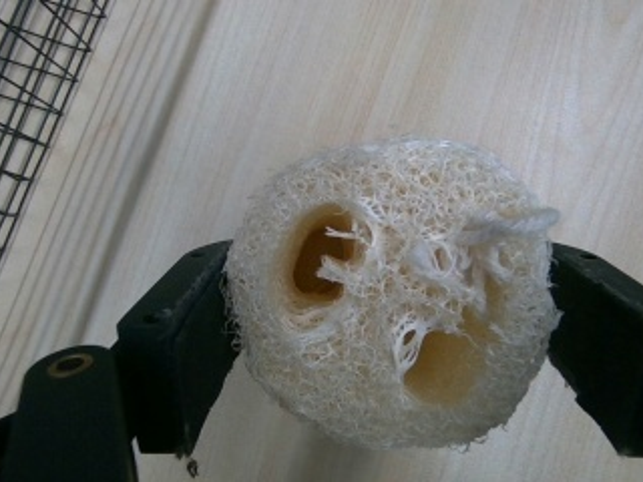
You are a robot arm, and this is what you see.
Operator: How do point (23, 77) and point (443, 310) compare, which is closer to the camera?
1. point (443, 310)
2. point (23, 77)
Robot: 1. point (443, 310)
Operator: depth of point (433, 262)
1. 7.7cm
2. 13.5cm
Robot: 1. 7.7cm
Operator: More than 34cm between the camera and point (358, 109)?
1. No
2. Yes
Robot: 1. No
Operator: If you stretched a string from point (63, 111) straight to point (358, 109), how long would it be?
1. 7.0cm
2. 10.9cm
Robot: 2. 10.9cm
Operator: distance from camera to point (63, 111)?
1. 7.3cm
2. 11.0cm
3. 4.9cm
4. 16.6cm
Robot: 4. 16.6cm
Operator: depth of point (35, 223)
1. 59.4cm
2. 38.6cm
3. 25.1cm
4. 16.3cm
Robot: 4. 16.3cm
